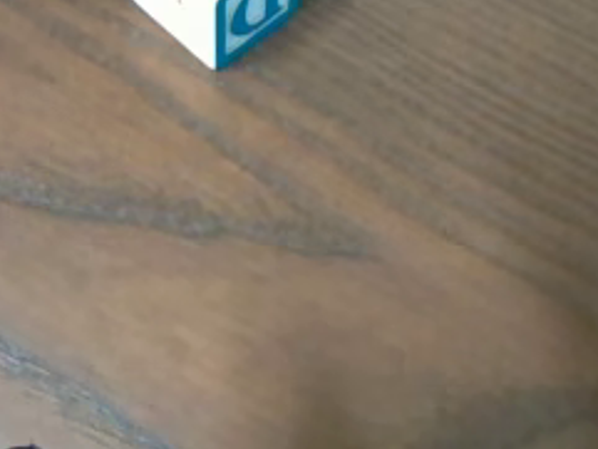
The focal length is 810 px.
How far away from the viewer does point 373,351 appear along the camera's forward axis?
18.3 centimetres

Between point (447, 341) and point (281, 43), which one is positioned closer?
point (447, 341)

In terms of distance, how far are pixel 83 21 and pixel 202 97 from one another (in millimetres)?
36

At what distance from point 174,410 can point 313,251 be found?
0.153ft

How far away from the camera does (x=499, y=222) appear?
0.652 feet

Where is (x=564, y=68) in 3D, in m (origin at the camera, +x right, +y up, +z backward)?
(0.075, 0.044, -0.219)

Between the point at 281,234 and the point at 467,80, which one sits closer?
the point at 281,234

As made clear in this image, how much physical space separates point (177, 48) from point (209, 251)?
55mm

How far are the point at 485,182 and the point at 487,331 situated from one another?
0.130 feet

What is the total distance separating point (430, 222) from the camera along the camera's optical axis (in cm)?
19.7

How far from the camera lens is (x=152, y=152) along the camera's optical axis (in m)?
0.198

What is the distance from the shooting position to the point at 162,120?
20.1cm

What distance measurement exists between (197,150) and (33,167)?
3.6cm

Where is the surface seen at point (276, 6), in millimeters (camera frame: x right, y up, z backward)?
(-5, 54, -203)

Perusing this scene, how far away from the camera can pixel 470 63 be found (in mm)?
217

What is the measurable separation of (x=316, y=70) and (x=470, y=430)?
98 mm

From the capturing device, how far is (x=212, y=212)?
193 mm

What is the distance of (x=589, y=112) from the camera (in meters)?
0.214

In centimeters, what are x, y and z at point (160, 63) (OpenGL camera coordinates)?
(-3.3, 4.0, -20.8)

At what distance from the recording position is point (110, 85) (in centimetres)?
20.4
